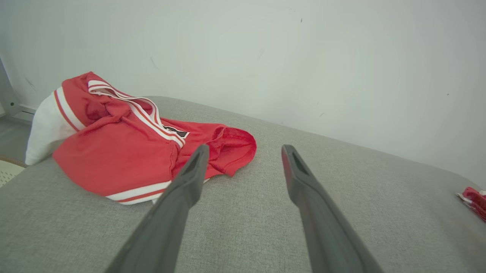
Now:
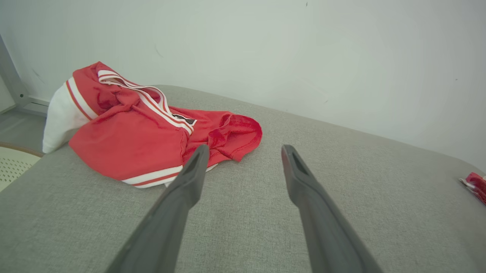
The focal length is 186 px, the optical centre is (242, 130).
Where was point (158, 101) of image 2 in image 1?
[149, 112]
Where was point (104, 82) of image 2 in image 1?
[94, 92]
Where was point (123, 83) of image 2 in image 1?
[114, 94]
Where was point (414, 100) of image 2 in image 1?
[407, 114]
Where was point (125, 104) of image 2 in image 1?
[115, 116]
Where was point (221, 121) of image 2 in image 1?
[215, 134]
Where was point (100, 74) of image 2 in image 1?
[90, 84]
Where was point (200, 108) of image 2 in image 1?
[194, 120]
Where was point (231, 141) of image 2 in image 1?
[224, 155]
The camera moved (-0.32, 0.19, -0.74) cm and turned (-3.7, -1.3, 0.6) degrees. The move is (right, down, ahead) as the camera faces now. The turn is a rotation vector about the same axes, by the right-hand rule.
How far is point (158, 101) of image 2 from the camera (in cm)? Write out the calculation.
Match in image 1: (149, 112)
Lens distortion: small
Without the rotation = (149, 112) rotated by (3.7, 1.3, -0.6) degrees = (153, 101)
Parallax in x = 153 − 158 = -5 px, too small to triangulate
Depth ≈ 29.0 cm
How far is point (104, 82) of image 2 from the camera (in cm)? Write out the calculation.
Match in image 1: (94, 92)
Lens distortion: small
Without the rotation = (94, 92) rotated by (3.7, 1.3, -0.6) degrees = (98, 82)
Parallax in x = 98 − 104 = -6 px, too small to triangulate
Depth ≈ 25.2 cm
